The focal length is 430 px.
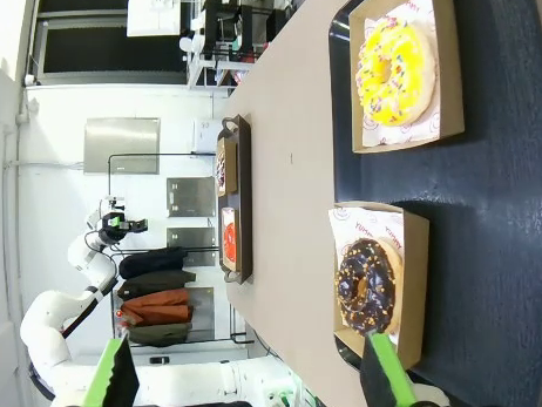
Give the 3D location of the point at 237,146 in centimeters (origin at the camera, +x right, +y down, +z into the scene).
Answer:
(-7.6, -13.4, 98.0)

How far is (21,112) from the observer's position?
3809 millimetres

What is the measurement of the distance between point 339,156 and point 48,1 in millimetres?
4902

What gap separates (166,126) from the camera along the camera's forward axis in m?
4.253

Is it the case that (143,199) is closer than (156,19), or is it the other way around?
(156,19)

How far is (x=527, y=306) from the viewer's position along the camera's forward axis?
0.237 metres

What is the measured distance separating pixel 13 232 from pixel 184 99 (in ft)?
7.278

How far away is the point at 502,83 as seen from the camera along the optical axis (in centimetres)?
25.8

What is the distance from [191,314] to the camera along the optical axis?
4174 mm

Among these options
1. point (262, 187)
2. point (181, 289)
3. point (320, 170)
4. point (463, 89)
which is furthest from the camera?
point (181, 289)

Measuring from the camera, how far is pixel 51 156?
12.901 ft

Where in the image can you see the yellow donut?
(397, 63)

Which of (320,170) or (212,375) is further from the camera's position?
(212,375)

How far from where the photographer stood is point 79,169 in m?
4.006

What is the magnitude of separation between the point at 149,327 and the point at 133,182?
57.74 inches

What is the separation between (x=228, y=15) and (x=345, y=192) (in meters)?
2.911

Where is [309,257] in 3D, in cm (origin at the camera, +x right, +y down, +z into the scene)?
(5.7, 7.9, 62.2)

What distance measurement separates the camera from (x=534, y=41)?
224mm
